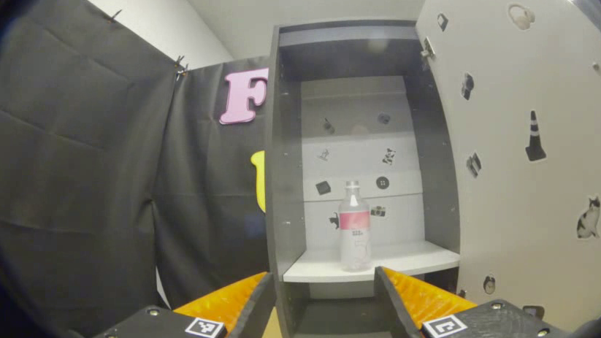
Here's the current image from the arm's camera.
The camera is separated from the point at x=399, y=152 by 27.1 inches.
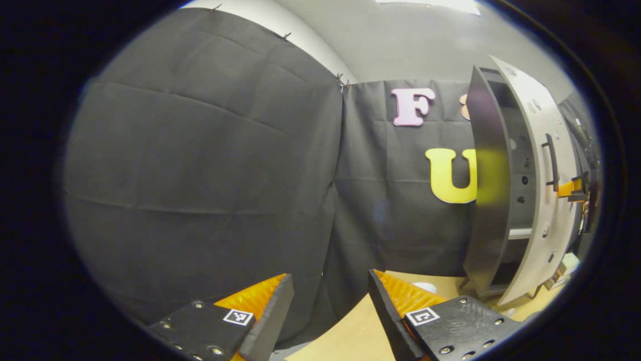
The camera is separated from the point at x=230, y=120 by 22.6 inches.
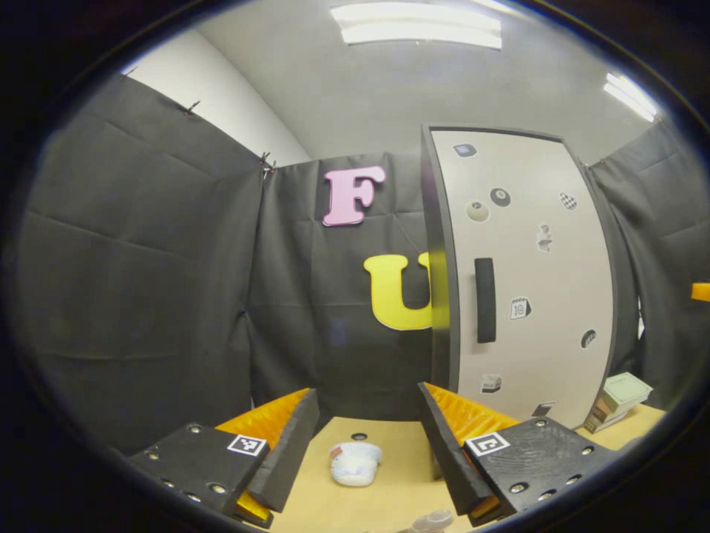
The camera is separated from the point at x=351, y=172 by 43.5 inches.
